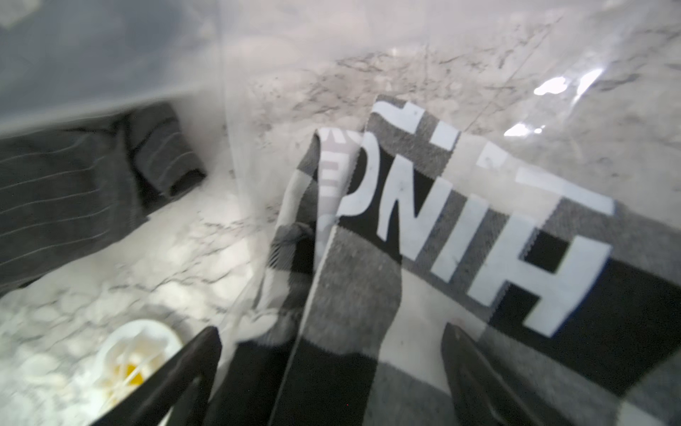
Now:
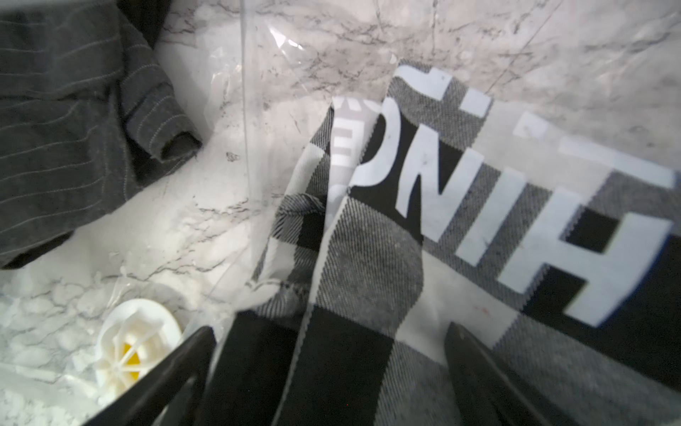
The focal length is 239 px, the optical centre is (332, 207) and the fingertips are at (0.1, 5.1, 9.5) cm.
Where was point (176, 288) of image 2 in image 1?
[183, 298]
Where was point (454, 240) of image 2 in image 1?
[429, 258]
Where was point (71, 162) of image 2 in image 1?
[79, 191]
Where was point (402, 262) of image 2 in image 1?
[384, 283]
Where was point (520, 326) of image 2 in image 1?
[487, 337]
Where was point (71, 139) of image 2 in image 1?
[78, 168]
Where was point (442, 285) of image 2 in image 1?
[421, 298]
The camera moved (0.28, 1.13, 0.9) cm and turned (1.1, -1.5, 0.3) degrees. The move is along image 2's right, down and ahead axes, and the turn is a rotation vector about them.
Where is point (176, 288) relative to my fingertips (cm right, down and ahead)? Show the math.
In image 1: (183, 298)
Lens distortion: small, but non-square pixels can throw off triangulation
Estimated depth ≈ 13.5 cm
Right of the camera ≈ -8.8 cm
Down from the camera ≈ 4.3 cm
Offset = (right, down, depth) - fingertips = (-8.8, 4.3, 13.5) - (0.1, 5.1, 9.5) = (-8.9, -0.8, 4.0) cm
Between the fingers? no
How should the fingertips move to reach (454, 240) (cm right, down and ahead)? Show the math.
In image 1: (429, 258)
Lens distortion: small
Without the rotation = (429, 258) rotated by (-1.1, 1.5, -0.3) degrees = (437, 263)
Disparity in y = 263 - 240 = 23 px
Pixels from centre = 263 - 207 = 56 px
Depth = (focal length * move down - pixels from centre * move ahead) / disparity = (239 * 1.13 - 56 * 0.9) / 23 = (270.07 - 50.4) / 23 = 219.67 / 23 = 9.6 cm
Right of the camera = (x - centre x) * depth / focal length = (454 - 332) * 9.6 / 239 = 4.9 cm
Down from the camera = (y - centre y) * depth / focal length = (240 - 207) * 9.6 / 239 = 1.3 cm
Offset = (right, down, depth) - fingertips = (4.9, 1.3, 9.6) - (0.1, 5.1, 9.5) = (4.8, -3.8, 0.1) cm
Between the fingers? no
